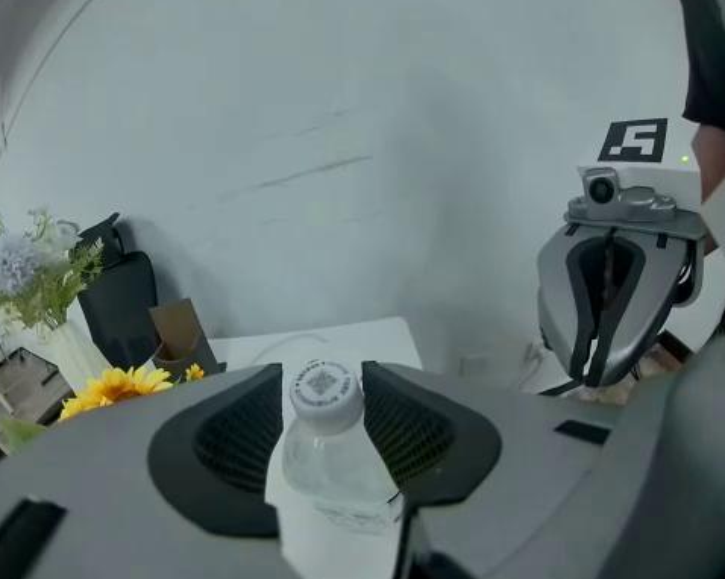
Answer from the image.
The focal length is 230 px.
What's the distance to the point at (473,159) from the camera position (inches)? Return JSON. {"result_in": 19.2}
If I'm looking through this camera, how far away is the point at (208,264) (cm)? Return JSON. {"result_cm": 61.2}
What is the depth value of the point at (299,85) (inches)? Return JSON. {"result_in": 15.3}
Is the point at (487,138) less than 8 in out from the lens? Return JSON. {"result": false}
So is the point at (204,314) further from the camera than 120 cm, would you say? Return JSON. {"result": false}
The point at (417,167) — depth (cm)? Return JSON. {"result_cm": 49.7}
